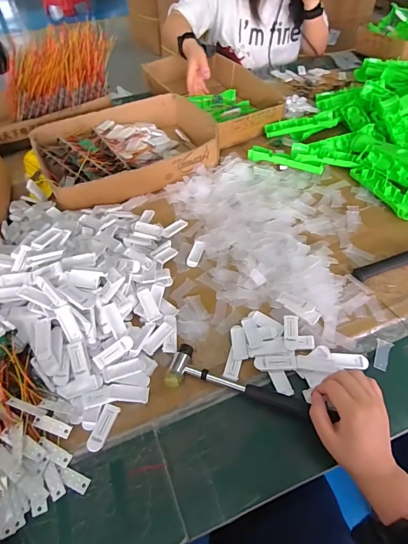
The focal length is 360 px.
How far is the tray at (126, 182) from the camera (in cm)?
80.4
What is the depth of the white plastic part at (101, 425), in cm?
46.5
